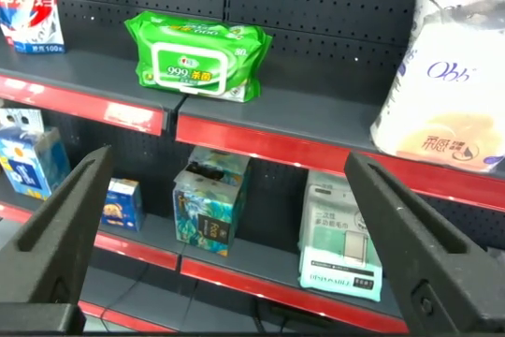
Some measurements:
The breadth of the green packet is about 0.109 meters.
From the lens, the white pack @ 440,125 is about 0.369 meters away.
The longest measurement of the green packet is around 0.179 meters.
